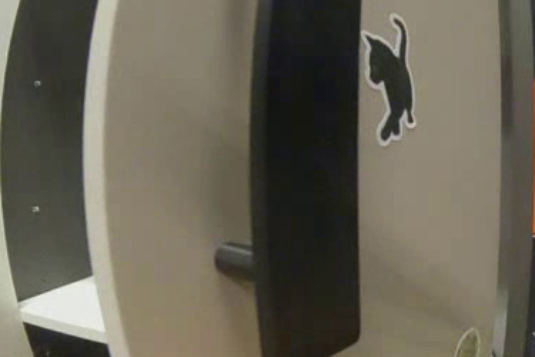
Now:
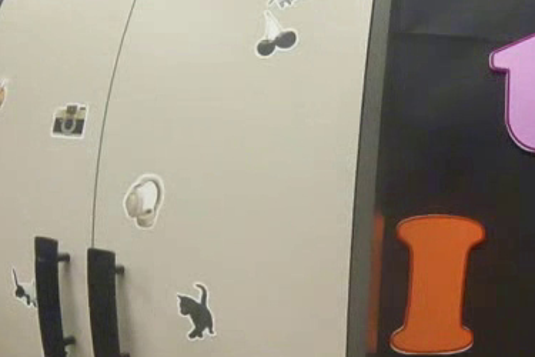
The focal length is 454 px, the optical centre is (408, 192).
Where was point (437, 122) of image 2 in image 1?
out of view
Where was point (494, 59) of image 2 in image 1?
out of view
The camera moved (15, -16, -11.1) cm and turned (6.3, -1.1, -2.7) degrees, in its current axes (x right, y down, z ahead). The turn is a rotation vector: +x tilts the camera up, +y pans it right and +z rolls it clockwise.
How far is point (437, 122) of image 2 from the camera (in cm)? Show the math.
Match in image 1: out of view, so can't triangulate
Estimated depth ≈ 81.2 cm
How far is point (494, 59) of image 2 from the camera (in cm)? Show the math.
Match in image 1: out of view, so can't triangulate
Estimated depth ≈ 82.9 cm
